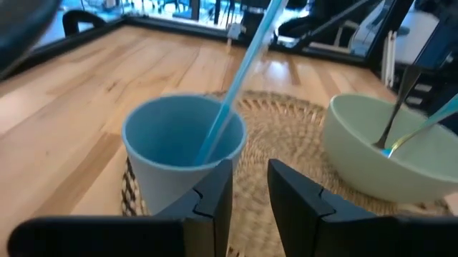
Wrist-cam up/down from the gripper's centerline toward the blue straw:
up
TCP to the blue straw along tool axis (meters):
0.074
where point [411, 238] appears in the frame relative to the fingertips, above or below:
below
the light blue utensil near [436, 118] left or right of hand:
right
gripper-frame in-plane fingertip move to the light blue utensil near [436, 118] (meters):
0.242 to the right, 0.026 down
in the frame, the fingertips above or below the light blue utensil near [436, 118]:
below
